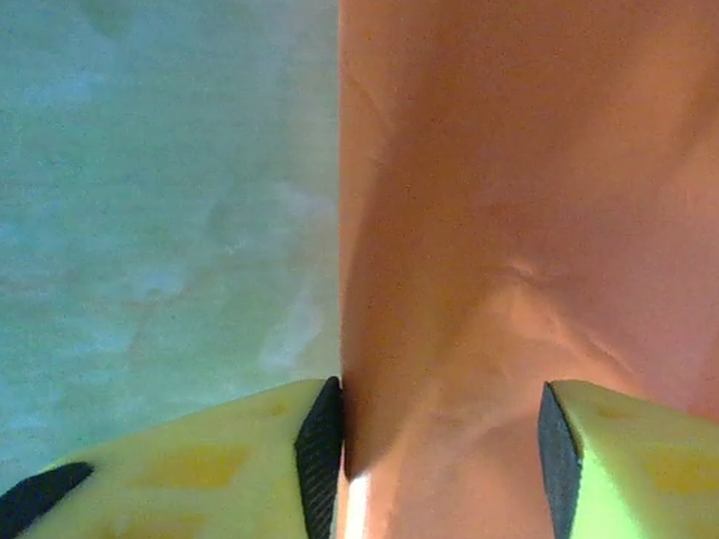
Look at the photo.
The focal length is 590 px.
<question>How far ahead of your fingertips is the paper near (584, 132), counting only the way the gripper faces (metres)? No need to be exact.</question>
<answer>~0.04 metres</answer>
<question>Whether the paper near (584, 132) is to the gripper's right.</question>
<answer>Yes</answer>
